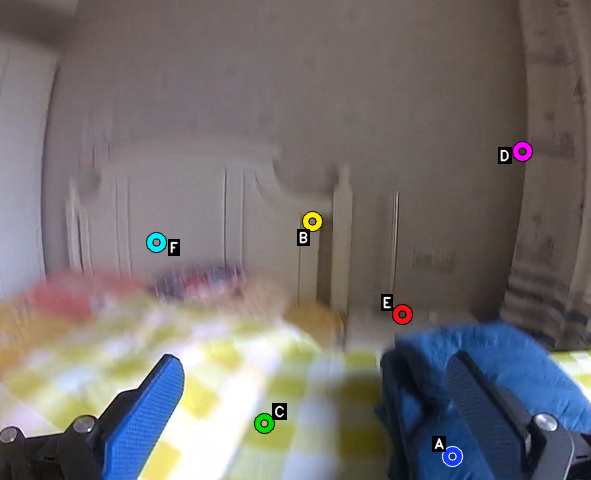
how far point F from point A Straight line: 1.47 m.
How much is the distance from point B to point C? Looks like 0.95 m.
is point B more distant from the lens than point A yes
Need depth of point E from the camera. 1.17 m or so.
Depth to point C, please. Point C sits about 0.37 m away.
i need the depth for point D About 1.08 m from the camera.
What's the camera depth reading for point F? I'd estimate 1.42 m.
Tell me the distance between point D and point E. roughly 0.89 m
